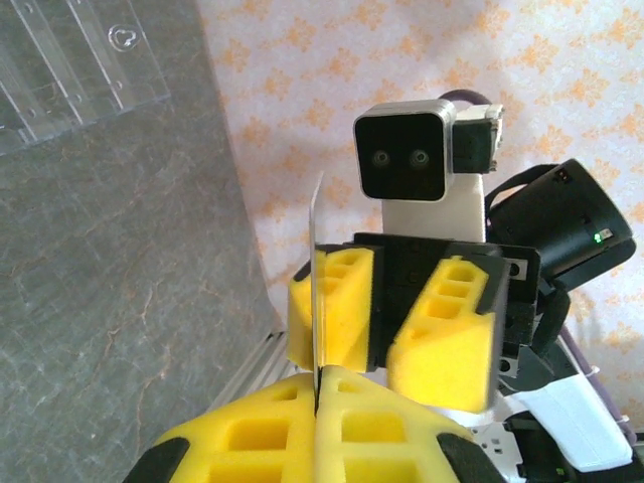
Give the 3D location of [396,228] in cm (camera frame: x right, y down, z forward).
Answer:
(4.2, -0.7, 20.8)

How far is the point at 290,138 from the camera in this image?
2.398ft

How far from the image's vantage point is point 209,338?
0.505m

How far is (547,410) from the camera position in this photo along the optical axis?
1.098 ft

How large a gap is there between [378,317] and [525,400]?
22.2cm

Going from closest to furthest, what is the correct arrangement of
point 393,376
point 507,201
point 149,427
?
point 393,376, point 507,201, point 149,427

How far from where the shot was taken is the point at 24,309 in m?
0.276

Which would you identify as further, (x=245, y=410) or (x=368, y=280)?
(x=368, y=280)

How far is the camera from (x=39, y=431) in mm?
270

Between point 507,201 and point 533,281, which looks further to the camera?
point 507,201

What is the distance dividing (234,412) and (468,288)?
0.324 feet

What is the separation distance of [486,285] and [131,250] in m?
0.354

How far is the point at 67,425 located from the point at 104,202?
0.626ft

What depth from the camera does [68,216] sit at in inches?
12.91

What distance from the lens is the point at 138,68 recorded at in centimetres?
46.4

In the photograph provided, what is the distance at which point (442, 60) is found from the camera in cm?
65.9

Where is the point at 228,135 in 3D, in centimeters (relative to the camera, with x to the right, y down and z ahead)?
(-15.5, -18.8, 69.5)
